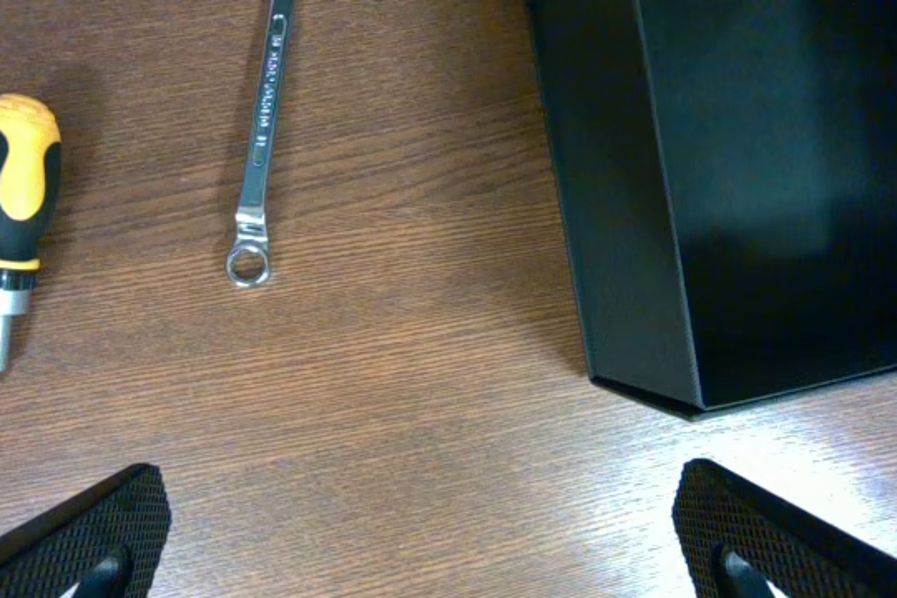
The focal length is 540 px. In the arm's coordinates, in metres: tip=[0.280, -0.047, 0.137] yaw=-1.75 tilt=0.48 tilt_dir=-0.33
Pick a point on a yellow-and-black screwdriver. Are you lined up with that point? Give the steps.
Yellow-and-black screwdriver: at (12, 171)
Going straight down, the gripper lands at: (395, 382)
Offset right in the picture ≈ -0.146 m
Offset up in the picture ≈ 0.081 m
Picture right, in the arm's axes = (cos(yaw), sin(yaw)) = (cos(-1.75), sin(-1.75)) = (-0.178, -0.984)
Picture up, in the arm's axes = (-sin(yaw), cos(yaw)) = (0.984, -0.178)
Move = offset right * picture right + offset up * picture up = -0.146 * (-0.178, -0.984) + 0.081 * (0.984, -0.178) = (0.106, 0.129) m
Target = tip + move = (0.280, -0.047) + (0.106, 0.129) = (0.386, 0.082) m
Length of the move = sqrt(0.106^2 + 0.129^2) = 0.167 m
Lined up (within 0.02 m)? 0.167 >= 0.02, so no
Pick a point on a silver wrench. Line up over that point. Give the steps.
Silver wrench: at (251, 231)
Going straight down, the gripper lands at: (395, 382)
Offset right in the picture ≈ -0.063 m
Offset up in the picture ≈ 0.065 m
Picture right, in the arm's axes = (cos(yaw), sin(yaw)) = (cos(-1.75), sin(-1.75)) = (-0.178, -0.984)
Picture up, in the arm's axes = (-sin(yaw), cos(yaw)) = (0.984, -0.178)
Move = offset right * picture right + offset up * picture up = -0.063 * (-0.178, -0.984) + 0.065 * (0.984, -0.178) = (0.075, 0.050) m
Target = tip + move = (0.280, -0.047) + (0.075, 0.050) = (0.355, 0.003) m
Length of the move = sqrt(0.075^2 + 0.050^2) = 0.090 m
Lined up before the move (within 0.02 m)? 0.090 >= 0.02, so no
